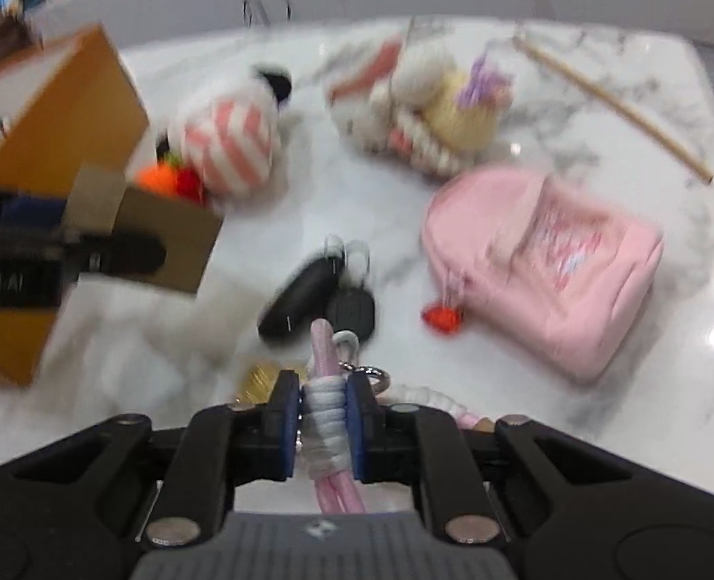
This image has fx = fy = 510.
[request] Say whether point (x=346, y=218) is located less than 20 in from the camera that shot this.
[reply] yep
[request] What's the spatial distance between point (x=434, y=382) and the pink-and-white braided lanyard at pixel (x=325, y=409)? Report lengths in inches.
[reply] roughly 5.1 in
[request] Guess how far point (x=448, y=250) is from the lens. Report lengths in inches.
[reply] roughly 9.7 in
[request] what is distance of the pink-and-white braided lanyard at pixel (x=325, y=409) to the camera
Report lengths in inches.
[reply] roughly 4.9 in
[request] Estimate the distance between the camera and point (x=516, y=284). Report lengths in inches.
[reply] roughly 8.8 in
[request] Point (x=665, y=143) — depth? Report lengths in inches.
[reply] roughly 11.9 in
